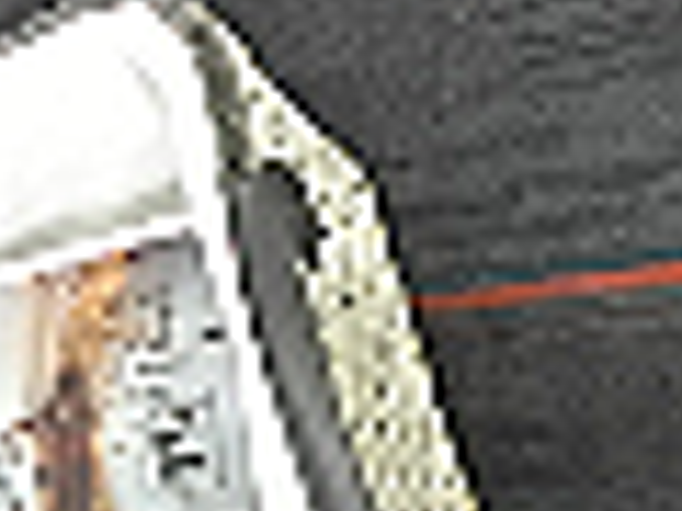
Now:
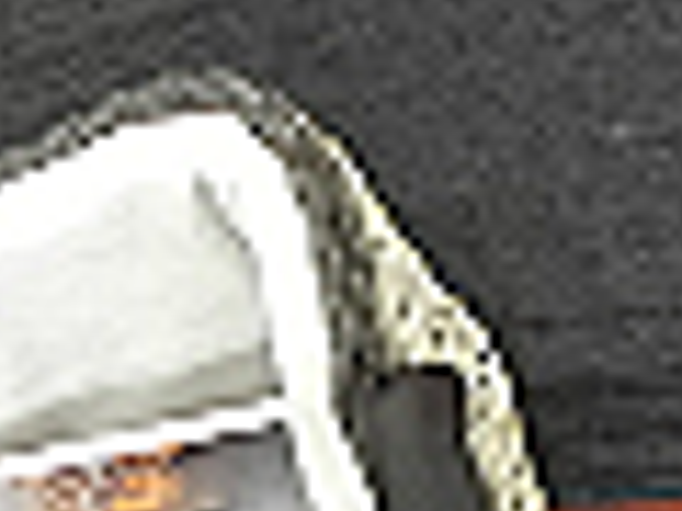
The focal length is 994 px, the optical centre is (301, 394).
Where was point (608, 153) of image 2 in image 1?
[452, 28]
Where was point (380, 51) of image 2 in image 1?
out of view
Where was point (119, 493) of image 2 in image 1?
[86, 284]
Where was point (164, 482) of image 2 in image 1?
[118, 274]
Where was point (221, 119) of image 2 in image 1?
[140, 7]
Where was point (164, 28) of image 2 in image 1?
out of view
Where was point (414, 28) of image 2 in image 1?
out of view
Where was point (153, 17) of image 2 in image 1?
out of view
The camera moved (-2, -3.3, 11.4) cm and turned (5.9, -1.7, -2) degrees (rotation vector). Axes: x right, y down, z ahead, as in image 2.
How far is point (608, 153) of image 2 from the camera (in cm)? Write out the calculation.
Match in image 1: (452, 28)
Lens distortion: small
Without the rotation = (452, 28) rotated by (-5.9, 1.7, 2) degrees = (488, 145)
Shift in x = 488 - 608 = -120 px
Pixels from centre = 488 - 301 = 187 px
Depth = (focal length * move right - pixels from centre * move ahead) / shift = (994 * (-2) - 187 * 11.4) / (-120) = (-1988 - 2131.8) / (-120) = -4119.8 / (-120) = 34.3 cm
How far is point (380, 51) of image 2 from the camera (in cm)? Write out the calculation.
Match in image 1: out of view, so can't triangulate
Depth ~ 38.4 cm
